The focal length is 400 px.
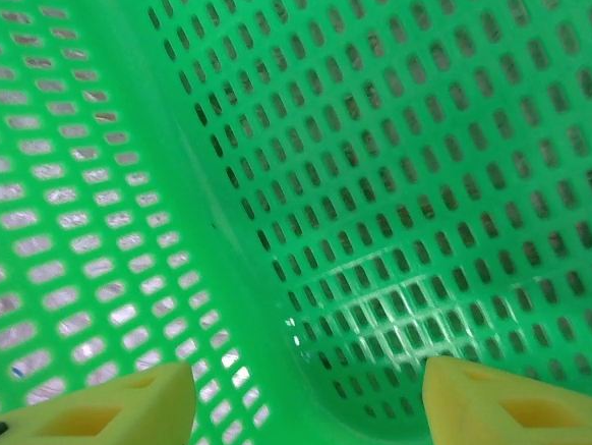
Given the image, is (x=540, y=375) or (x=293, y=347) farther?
(x=293, y=347)

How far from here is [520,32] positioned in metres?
0.101

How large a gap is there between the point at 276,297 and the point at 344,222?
0.039m

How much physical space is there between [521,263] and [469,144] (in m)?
0.037

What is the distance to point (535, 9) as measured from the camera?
99 millimetres

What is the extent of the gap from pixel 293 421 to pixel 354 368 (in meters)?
0.033

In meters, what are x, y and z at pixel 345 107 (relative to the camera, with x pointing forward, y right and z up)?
(0.122, 0.015, 0.035)

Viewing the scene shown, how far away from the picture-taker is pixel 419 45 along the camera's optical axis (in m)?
0.110

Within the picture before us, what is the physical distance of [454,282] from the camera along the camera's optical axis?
120 mm

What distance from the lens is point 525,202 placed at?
0.109 m

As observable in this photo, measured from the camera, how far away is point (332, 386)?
5.65 inches

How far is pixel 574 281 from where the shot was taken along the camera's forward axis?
4.26 inches

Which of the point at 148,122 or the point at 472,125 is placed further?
the point at 148,122

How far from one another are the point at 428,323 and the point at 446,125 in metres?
0.061

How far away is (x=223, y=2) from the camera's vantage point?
0.420 feet

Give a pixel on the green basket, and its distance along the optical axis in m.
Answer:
[283,319], 0.145 m

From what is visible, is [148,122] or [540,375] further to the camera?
[148,122]

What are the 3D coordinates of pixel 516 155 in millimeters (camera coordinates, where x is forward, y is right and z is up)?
(107, 60, 18)
